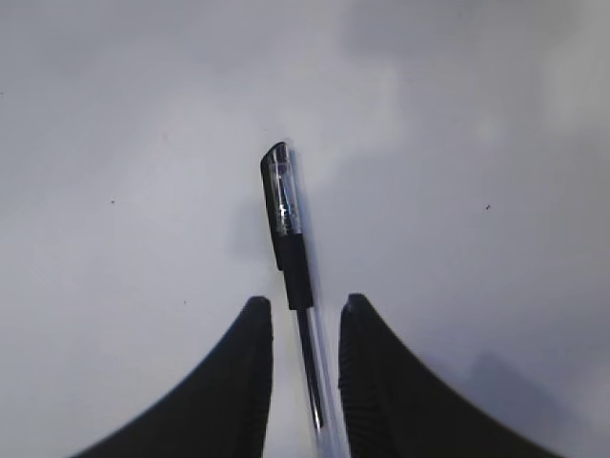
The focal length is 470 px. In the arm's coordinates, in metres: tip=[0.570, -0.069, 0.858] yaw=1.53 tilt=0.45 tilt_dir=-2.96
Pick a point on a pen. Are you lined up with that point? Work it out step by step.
Pen: at (291, 258)
Where the gripper would land: (318, 273)
Offset right in the picture ≈ -0.010 m
Offset up in the picture ≈ 0.007 m
Picture right, in the arm's axes = (cos(yaw), sin(yaw)) = (cos(1.53), sin(1.53)) = (0.041, 0.999)
Picture up, in the arm's axes = (-sin(yaw), cos(yaw)) = (-0.999, 0.041)
Move = offset right · picture right + offset up · picture up = -0.010 · (0.041, 0.999) + 0.007 · (-0.999, 0.041) = (-0.007, -0.010) m
New position = tip + move = (0.570, -0.069) + (-0.007, -0.010) = (0.563, -0.079) m
Length of the move = √((-0.007)² + (-0.010)²) = 0.012 m
Lined up (within 0.02 m)? 0.012 < 0.02, so yes
